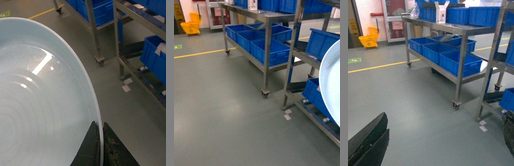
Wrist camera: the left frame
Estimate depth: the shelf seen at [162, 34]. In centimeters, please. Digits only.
66
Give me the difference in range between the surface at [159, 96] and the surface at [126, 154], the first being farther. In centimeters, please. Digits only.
87
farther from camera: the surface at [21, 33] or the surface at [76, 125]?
surface at [21, 33]
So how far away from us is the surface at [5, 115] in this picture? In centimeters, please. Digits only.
14
